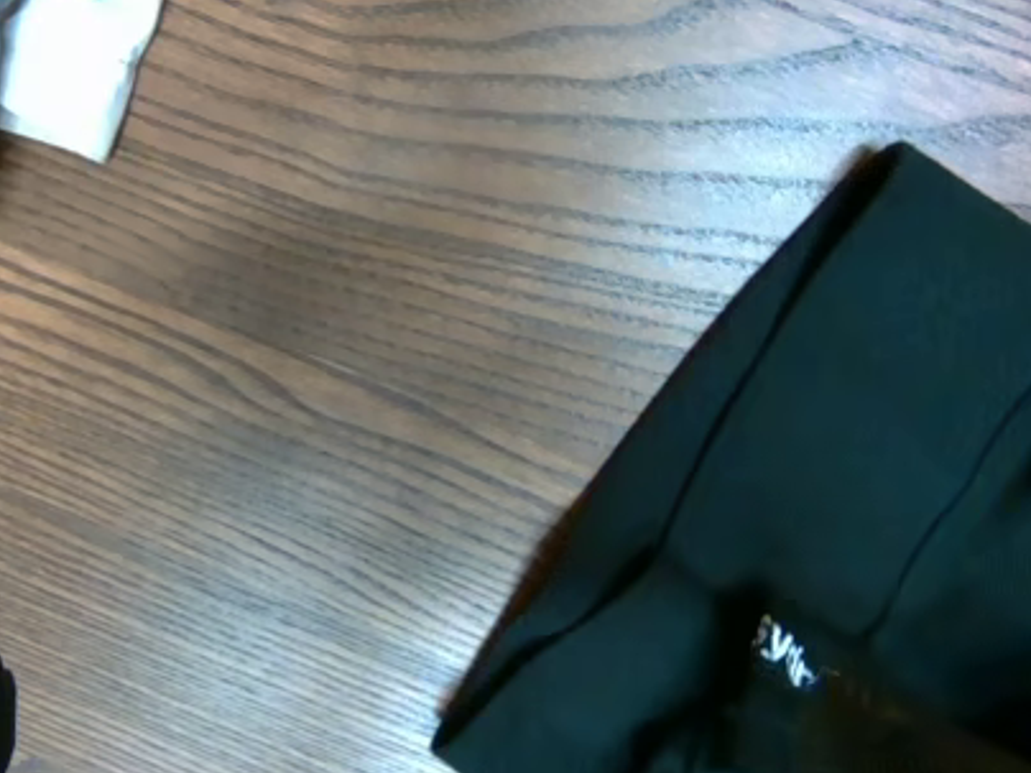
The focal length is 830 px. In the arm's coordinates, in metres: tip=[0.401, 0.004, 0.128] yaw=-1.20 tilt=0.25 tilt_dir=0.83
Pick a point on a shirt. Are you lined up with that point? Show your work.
Shirt: at (919, 529)
Going straight down, the gripper lands at: (466, 416)
Gap right in the image ≈ 0.117 m
Gap up in the image ≈ -0.023 m
Image right, in the arm's axes = (cos(yaw), sin(yaw)) = (cos(-1.20), sin(-1.20)) = (0.362, -0.932)
Image up, in the arm's axes = (-sin(yaw), cos(yaw)) = (0.932, 0.362)
Move = gap right · image right + gap up · image up = 0.117 · (0.362, -0.932) + (-0.023) · (0.932, 0.362) = (0.021, -0.117) m
New position = tip + move = (0.401, 0.004) + (0.021, -0.117) = (0.422, -0.113) m
Distance to move = √(0.021² + (-0.117)²) = 0.119 m
Lined up (within 0.02 m)? 0.119 ≥ 0.02, so no
